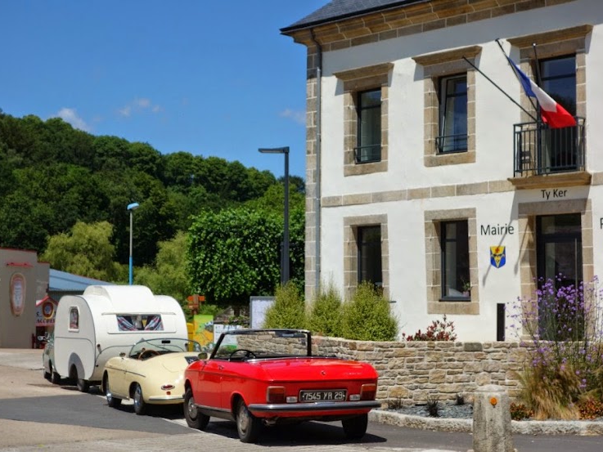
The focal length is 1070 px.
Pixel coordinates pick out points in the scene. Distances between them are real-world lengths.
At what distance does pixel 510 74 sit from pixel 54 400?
1170 centimetres

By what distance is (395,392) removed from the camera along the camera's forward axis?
18.3m

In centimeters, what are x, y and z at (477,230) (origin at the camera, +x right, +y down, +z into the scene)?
(386, 9, 2348)

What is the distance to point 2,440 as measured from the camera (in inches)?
565

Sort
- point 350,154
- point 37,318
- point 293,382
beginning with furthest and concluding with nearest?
point 37,318, point 350,154, point 293,382

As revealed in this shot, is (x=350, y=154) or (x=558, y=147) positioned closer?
(x=558, y=147)

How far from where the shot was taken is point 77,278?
6841cm

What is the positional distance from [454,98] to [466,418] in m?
10.4

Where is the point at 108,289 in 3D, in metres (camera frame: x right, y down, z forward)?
(-4.41, 1.46, 24.36)

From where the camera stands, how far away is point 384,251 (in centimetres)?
2545

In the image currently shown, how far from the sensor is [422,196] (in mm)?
24580

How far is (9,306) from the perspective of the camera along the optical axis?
48607 millimetres

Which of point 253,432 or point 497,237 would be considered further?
point 497,237

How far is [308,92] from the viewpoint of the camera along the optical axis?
27.2 metres

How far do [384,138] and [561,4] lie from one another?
5.36 metres

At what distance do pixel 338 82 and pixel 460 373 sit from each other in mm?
10222

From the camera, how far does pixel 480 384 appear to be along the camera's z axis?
60.8 feet

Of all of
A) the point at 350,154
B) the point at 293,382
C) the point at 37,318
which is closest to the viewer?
the point at 293,382

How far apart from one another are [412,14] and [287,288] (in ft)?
23.4

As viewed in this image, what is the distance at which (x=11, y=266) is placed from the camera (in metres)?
48.7

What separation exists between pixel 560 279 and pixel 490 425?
11221 mm

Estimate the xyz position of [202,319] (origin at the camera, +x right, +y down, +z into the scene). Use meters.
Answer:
(-3.37, 3.18, 36.32)

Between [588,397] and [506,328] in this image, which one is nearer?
[588,397]
